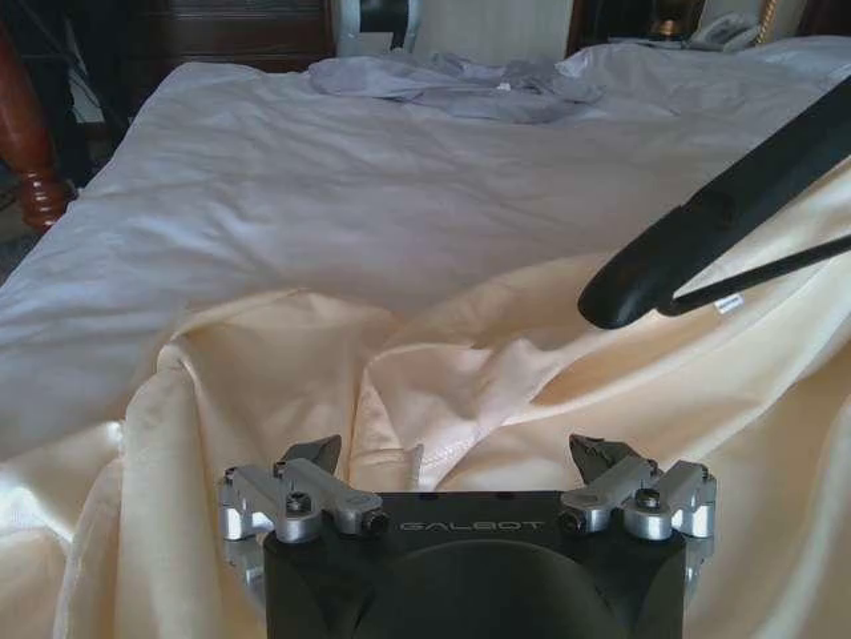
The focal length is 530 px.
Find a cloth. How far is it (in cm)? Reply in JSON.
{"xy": [521, 92], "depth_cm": 99.4}
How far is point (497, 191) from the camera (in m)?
0.65
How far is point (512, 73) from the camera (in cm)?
113.9
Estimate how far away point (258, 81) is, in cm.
123.3
